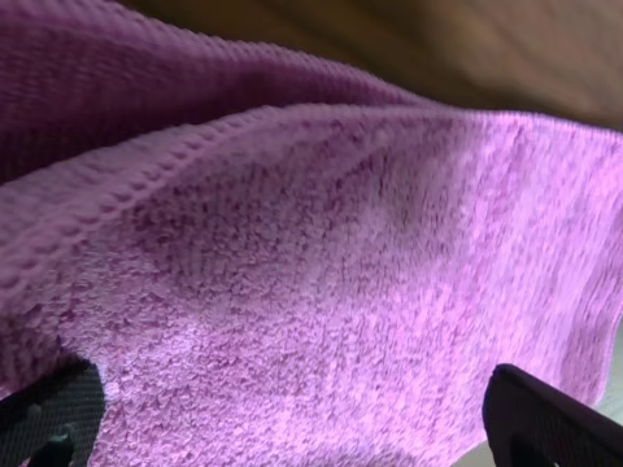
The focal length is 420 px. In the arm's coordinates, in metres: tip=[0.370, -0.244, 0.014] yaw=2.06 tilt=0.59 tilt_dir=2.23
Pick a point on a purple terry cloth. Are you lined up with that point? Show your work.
Purple terry cloth: at (175, 206)
Where the gripper would land: (240, 336)
Gap right in the picture ≈ -0.015 m
Gap up in the picture ≈ 0.038 m
Picture right, in the arm's axes = (cos(yaw), sin(yaw)) = (cos(2.06), sin(2.06)) = (-0.470, 0.883)
Picture up, in the arm's axes = (-sin(yaw), cos(yaw)) = (-0.883, -0.470)
Move = gap right × picture right + gap up × picture up = -0.015 × (-0.470, 0.883) + 0.038 × (-0.883, -0.470) = (-0.027, -0.031) m
Goal = tip + move = (0.370, -0.244) + (-0.027, -0.031) = (0.343, -0.275) m
Length of the move = √((-0.027)² + (-0.031)²) = 0.041 m
Lined up (within 0.02 m)? 0.041 ≥ 0.02, so no
